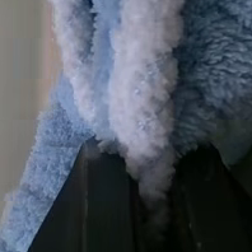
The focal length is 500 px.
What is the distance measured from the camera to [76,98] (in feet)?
0.28

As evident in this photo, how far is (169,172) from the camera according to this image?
0.236 ft

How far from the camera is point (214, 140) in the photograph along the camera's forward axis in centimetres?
7.7

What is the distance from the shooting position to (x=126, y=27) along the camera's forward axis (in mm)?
72

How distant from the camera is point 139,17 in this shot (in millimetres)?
70

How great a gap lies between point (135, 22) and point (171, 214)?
1.08 inches

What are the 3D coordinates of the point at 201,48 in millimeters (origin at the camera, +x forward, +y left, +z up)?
(74, -11, 11)

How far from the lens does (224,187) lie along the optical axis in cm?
7.0

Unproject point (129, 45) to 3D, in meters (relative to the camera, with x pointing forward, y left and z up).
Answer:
(0.071, 0.000, 0.012)

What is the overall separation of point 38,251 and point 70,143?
3.4 cm

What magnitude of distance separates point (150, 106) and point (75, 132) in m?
0.03

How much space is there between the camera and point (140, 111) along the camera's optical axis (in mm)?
70

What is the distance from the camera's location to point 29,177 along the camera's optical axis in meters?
0.11

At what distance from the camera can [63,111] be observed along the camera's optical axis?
0.329 ft

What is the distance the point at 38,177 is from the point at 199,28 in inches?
2.07

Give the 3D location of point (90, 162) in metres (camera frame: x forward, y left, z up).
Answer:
(0.073, 0.005, -0.005)

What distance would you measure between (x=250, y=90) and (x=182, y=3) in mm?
16
